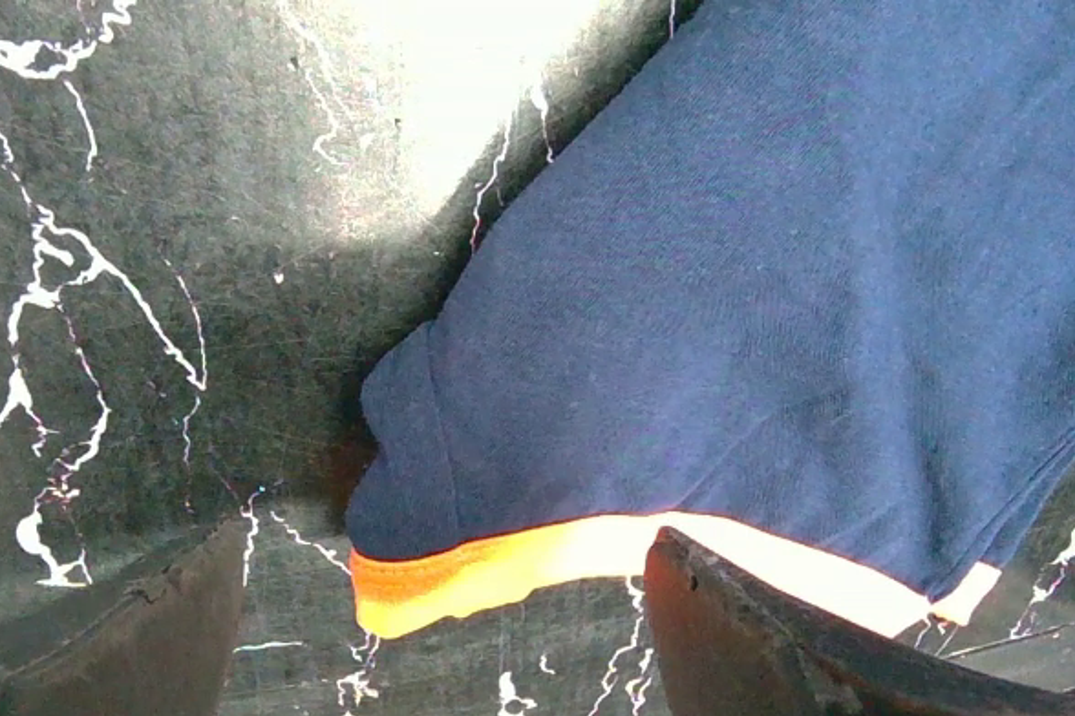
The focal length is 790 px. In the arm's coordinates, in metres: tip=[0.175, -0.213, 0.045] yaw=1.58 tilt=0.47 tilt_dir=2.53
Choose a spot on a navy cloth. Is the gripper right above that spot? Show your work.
Navy cloth: pixel (825, 296)
Going straight down, the gripper lands at: (428, 515)
Gap right in the picture ≈ 0.085 m
Gap up in the picture ≈ 0.036 m
Picture right, in the arm's axes = (cos(yaw), sin(yaw)) = (cos(1.58), sin(1.58)) = (-0.009, 1.000)
Picture up, in the arm's axes = (-sin(yaw), cos(yaw)) = (-1.000, -0.009)
Move = gap right × picture right + gap up × picture up = 0.085 × (-0.009, 1.000) + 0.036 × (-1.000, -0.009) = (-0.037, 0.085) m
Target = tip + move = (0.175, -0.213) + (-0.037, 0.085) = (0.138, -0.128) m
Length of the move = √((-0.037)² + 0.085²) = 0.093 m
Lined up (within 0.02 m)? 0.093 ≥ 0.02, so no
